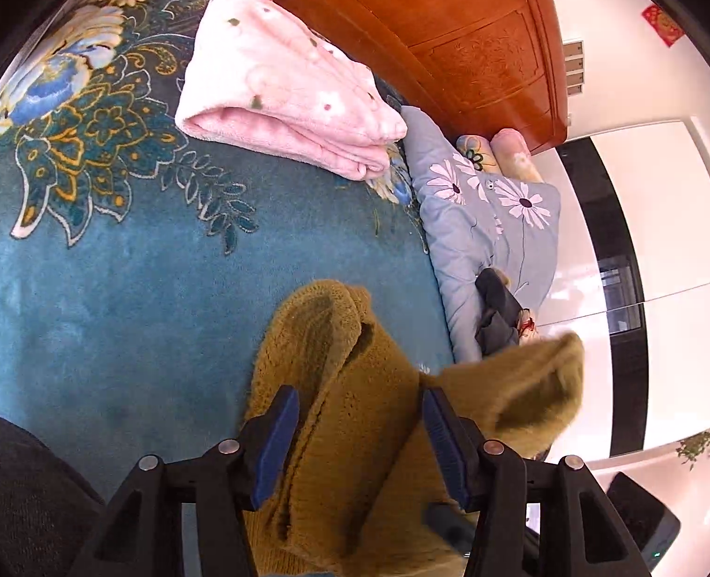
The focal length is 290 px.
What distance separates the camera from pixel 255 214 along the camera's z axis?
241 mm

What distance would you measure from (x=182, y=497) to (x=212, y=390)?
4.90 inches

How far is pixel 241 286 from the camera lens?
0.699ft

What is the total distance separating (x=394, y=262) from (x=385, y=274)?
0.130ft

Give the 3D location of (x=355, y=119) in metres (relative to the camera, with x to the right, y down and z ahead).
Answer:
(0.000, -0.182, 0.269)

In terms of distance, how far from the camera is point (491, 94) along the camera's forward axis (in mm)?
747

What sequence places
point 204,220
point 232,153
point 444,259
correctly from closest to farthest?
point 204,220 → point 232,153 → point 444,259

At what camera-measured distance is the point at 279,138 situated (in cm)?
25.0

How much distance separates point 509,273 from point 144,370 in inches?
37.47

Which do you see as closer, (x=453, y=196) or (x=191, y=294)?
(x=191, y=294)

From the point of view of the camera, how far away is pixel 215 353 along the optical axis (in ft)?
0.593

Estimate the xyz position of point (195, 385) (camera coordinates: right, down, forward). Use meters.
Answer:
(-0.107, 0.062, 0.162)

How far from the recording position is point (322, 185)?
0.334 meters

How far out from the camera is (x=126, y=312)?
136 mm

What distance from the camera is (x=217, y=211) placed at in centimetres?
21.0

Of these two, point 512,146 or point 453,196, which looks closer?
point 453,196

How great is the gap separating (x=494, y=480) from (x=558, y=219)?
121.2cm

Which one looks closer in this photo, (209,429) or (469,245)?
(209,429)

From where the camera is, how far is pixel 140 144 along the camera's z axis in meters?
0.156

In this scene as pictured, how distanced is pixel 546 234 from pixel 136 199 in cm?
113.3

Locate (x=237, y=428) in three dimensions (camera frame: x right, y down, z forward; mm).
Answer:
(-86, 99, 175)

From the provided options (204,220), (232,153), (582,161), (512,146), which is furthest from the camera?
(582,161)

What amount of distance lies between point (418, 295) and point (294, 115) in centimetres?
33.1
